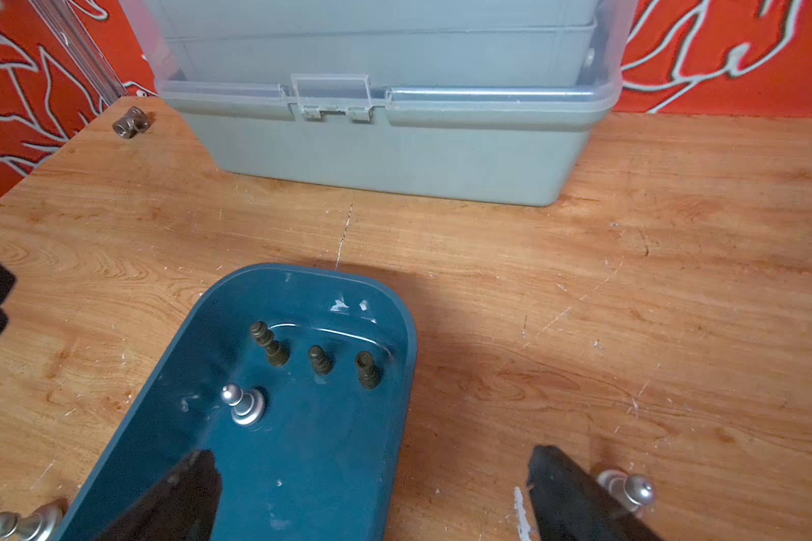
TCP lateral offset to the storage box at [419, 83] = 0.035m right
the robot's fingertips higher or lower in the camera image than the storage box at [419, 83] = Lower
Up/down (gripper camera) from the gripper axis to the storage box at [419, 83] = Up
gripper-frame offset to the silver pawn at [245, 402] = 0.096m left, then 0.107m down, then 0.123m forward
